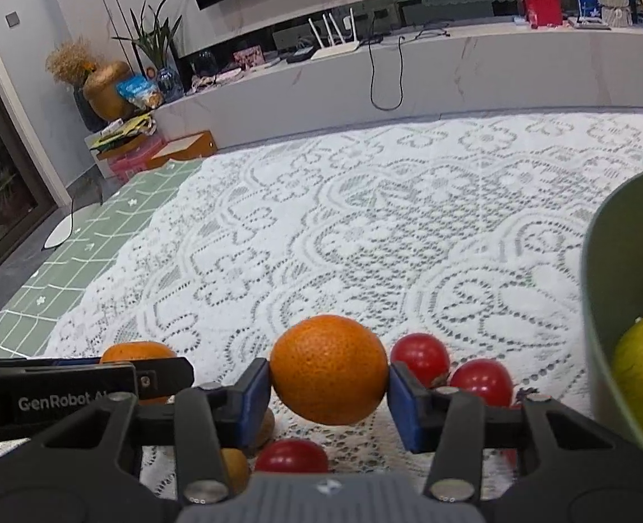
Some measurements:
| the surface at (28,59) to the surface at (634,177) depth separation (metres) | 1.83 |
| camera depth of the surface at (324,417) (metres) | 0.13 |
| camera depth of the surface at (370,445) (metres) | 0.18 |
| deeper object, the surface at (289,124) vs the surface at (407,284) | surface at (289,124) |
| the surface at (481,183) distance from lens (metres) | 0.33 |
| estimated 3D distance, the surface at (481,183) to the surface at (370,445) (metres) | 0.24 |
